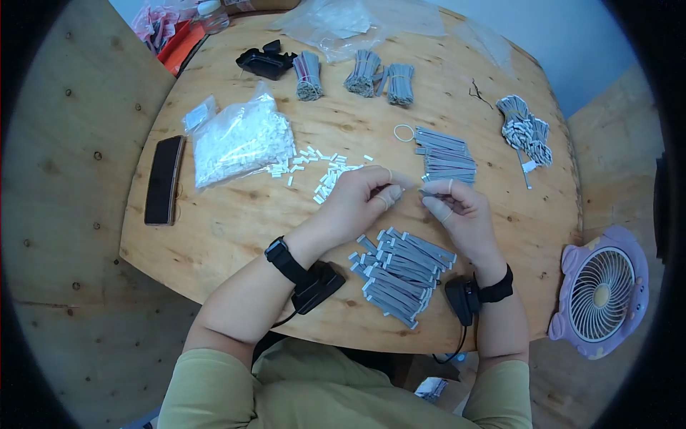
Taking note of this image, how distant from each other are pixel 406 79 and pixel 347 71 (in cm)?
11.3

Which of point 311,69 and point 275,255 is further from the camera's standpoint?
point 311,69

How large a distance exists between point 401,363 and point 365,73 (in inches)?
26.26

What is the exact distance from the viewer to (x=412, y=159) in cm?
30.9

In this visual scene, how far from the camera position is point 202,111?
0.318m

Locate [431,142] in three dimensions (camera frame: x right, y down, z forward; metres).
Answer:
(0.149, -0.103, 0.306)

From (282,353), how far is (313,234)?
25.5cm

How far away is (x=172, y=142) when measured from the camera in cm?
30.4

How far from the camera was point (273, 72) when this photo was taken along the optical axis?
341 mm

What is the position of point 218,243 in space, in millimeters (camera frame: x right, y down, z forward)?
(-173, 51, 291)

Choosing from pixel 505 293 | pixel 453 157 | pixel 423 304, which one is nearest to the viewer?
pixel 505 293

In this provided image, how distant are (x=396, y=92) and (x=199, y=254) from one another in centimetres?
39.9

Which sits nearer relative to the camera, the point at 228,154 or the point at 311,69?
the point at 228,154

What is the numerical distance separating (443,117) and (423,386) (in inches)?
42.58

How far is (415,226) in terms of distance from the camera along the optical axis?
295mm

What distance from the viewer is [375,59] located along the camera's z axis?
0.317 meters

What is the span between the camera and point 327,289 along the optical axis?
25.3 centimetres

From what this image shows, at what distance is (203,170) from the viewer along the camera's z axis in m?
0.281

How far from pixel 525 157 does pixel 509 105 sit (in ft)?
0.369

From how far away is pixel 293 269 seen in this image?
0.228m

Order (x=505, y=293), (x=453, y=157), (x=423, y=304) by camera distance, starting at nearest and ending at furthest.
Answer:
1. (x=505, y=293)
2. (x=423, y=304)
3. (x=453, y=157)

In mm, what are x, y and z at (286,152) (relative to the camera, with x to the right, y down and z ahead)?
(-70, -81, 305)
